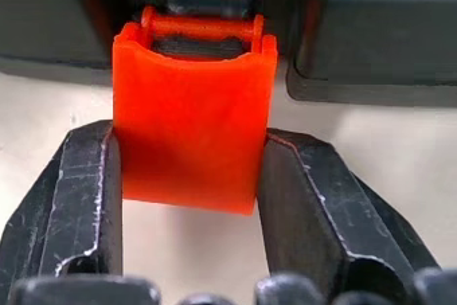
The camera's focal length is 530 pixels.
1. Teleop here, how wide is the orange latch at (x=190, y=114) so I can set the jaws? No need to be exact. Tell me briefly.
About 3 cm across.
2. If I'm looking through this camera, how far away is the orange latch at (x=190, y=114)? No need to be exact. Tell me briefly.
9 cm.
